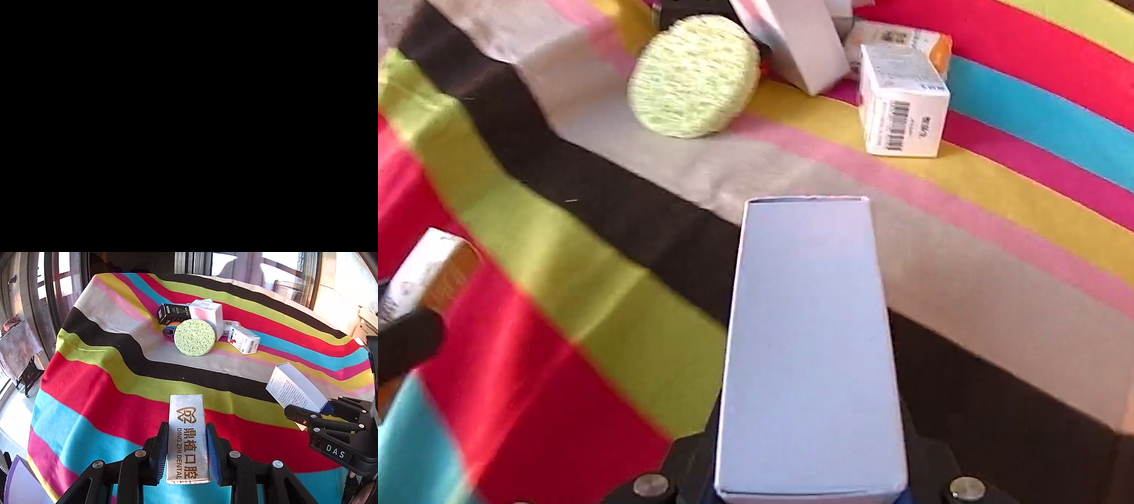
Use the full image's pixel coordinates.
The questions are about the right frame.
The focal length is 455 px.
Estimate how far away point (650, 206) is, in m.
0.216
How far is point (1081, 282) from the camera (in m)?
0.189
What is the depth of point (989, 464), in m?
0.138
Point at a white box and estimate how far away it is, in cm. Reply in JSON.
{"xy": [809, 354], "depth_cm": 9.9}
